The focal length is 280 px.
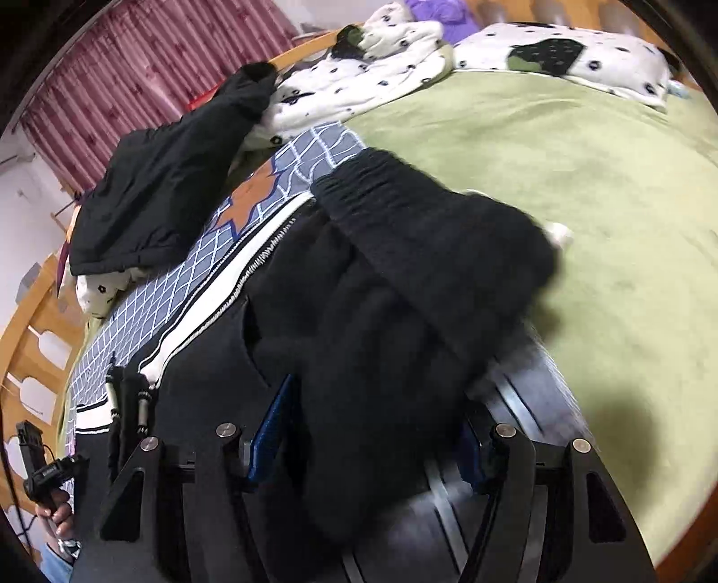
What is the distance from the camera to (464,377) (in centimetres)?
9.1

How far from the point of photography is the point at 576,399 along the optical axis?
83 mm

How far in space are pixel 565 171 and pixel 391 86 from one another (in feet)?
1.65

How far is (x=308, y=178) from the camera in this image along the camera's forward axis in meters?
0.29

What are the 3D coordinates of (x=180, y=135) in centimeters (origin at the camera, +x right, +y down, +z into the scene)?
(-32.0, -29.8, 33.4)

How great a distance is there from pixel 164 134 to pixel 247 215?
0.28m

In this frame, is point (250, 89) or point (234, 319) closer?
point (234, 319)

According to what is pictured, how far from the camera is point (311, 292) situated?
5.51 inches

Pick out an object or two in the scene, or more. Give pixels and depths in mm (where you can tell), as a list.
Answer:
- red curtain (134, 67)
- green blanket (560, 179): 149 mm

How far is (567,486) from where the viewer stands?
0.04 metres

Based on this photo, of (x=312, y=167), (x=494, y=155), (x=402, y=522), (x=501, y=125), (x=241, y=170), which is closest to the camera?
(x=402, y=522)

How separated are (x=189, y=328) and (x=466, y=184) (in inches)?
9.62

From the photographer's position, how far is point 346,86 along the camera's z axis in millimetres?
497

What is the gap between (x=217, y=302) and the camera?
182 millimetres

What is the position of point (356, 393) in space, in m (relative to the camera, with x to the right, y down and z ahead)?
(-0.003, 0.034, 0.104)

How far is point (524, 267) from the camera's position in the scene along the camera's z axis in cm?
9.3

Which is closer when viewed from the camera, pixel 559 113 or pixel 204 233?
pixel 559 113

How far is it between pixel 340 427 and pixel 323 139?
13.87 inches
